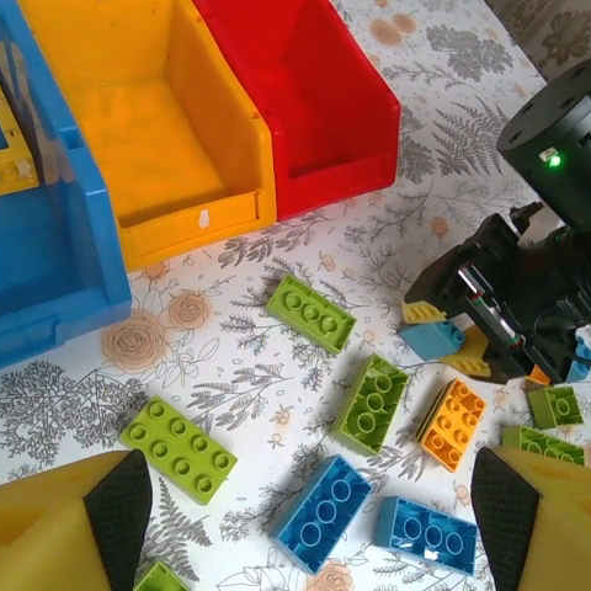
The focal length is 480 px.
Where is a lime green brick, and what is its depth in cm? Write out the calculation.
Pixel: (365, 419)
Edges: (351, 448), (391, 365)
Apparent size = √((391 − 351)² + (448 − 365)²) = 92 px
Physical size ≈ 6.8 cm
Distance = focal length × physical size / apparent size = 480 × 6.8 / 92 = 35.5 cm
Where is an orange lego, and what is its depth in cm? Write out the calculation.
Pixel: (447, 430)
Edges: (434, 456), (468, 387)
Apparent size = √((468 − 434)² + (456 − 387)²) = 77 px
Physical size ≈ 5.8 cm
Distance = focal length × physical size / apparent size = 480 × 5.8 / 77 = 36.2 cm
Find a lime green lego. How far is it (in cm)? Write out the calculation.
Pixel: (176, 446)
Edges: (136, 416), (221, 482)
Apparent size = √((221 − 136)² + (482 − 416)²) = 108 px
Physical size ≈ 6.2 cm
Distance = focal length × physical size / apparent size = 480 × 6.2 / 108 = 27.6 cm
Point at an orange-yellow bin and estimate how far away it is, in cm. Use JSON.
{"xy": [176, 134], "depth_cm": 38.2}
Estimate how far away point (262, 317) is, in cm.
35.0
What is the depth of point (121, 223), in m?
0.34
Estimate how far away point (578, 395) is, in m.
0.43
